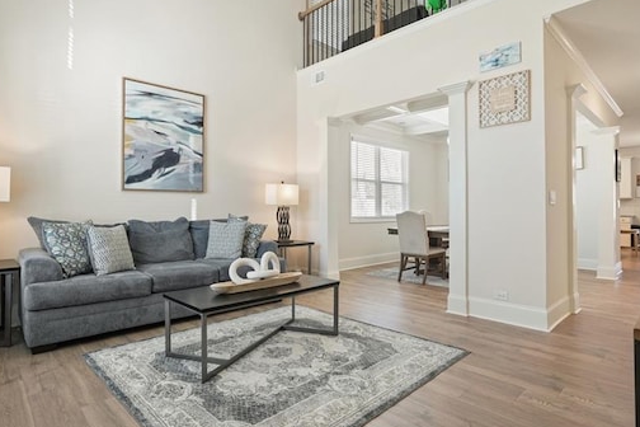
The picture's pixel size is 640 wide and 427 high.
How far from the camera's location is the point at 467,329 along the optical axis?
122 inches

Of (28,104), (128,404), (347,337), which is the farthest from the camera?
(28,104)

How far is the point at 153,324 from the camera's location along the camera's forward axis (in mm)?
3255

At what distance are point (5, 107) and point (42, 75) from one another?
17.1 inches

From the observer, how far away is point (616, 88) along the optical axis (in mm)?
4821

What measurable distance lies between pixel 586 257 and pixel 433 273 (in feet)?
8.80

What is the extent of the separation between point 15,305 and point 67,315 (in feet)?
3.07

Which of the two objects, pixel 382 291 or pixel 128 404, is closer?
pixel 128 404

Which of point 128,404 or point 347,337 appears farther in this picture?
point 347,337

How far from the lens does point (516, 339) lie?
285 centimetres

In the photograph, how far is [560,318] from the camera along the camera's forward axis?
131 inches

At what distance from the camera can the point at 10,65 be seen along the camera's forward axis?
3.39 m

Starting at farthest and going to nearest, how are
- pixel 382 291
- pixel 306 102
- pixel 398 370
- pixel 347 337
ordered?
pixel 306 102
pixel 382 291
pixel 347 337
pixel 398 370

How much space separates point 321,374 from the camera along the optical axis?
225cm

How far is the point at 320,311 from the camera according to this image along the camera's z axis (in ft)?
11.9

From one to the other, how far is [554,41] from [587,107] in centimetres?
164

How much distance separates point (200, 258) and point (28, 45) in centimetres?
248

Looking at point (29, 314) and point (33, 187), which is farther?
point (33, 187)

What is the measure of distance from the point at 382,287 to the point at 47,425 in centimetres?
367

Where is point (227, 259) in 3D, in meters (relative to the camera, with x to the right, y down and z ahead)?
(-0.95, 0.48, 3.92)

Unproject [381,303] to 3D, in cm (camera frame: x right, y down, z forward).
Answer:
(66, 96, 401)

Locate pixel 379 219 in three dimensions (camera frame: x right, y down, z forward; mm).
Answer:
(1127, 114, 7110)

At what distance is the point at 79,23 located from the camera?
12.3 feet
